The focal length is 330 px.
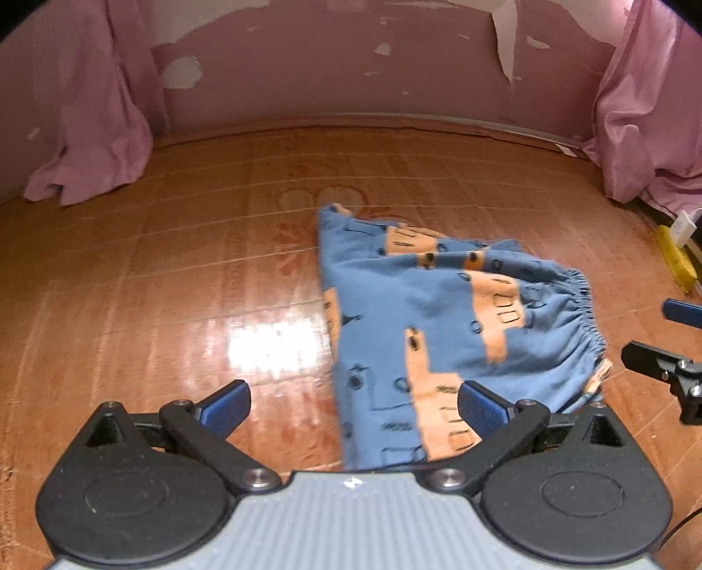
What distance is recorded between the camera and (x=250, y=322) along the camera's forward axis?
234 mm

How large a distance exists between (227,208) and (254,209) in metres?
0.03

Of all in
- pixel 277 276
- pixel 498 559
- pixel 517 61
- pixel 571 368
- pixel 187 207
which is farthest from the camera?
pixel 517 61

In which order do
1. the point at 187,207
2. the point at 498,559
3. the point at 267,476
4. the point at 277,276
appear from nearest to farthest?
the point at 498,559 → the point at 267,476 → the point at 277,276 → the point at 187,207

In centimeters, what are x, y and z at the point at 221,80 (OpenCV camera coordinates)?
(-25.3, -42.1, 46.4)

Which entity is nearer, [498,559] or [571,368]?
[498,559]

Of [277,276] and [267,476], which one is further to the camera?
[277,276]

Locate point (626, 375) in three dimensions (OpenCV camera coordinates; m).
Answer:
(0.271, 0.073, 0.228)

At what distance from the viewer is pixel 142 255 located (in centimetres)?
27.0

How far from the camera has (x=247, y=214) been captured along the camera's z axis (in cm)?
31.6

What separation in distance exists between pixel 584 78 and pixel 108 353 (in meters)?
1.01

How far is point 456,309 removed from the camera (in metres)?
0.21

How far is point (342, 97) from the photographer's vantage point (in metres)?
0.54

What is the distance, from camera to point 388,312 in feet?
0.66

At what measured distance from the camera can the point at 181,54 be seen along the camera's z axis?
1.302ft

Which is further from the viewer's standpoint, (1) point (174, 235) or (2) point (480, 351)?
(1) point (174, 235)

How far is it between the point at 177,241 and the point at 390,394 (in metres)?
0.26

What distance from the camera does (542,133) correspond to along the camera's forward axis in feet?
2.00

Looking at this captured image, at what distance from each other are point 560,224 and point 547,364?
28.1 centimetres

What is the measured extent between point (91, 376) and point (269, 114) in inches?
20.80

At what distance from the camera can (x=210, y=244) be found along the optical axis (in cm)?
28.4

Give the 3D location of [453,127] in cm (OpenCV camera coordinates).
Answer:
(18.9, -33.3, 52.5)

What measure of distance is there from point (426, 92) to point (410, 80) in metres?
0.04
